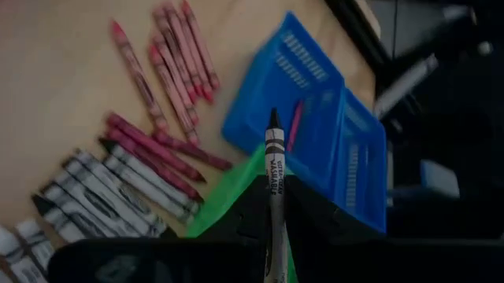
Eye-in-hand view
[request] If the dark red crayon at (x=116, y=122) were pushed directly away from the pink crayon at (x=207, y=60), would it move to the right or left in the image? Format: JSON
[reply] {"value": "left"}
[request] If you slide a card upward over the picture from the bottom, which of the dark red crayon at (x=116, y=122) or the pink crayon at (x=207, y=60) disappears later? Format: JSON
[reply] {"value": "the pink crayon"}
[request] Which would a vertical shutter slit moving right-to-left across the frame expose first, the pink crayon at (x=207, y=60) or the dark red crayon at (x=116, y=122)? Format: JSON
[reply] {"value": "the pink crayon"}
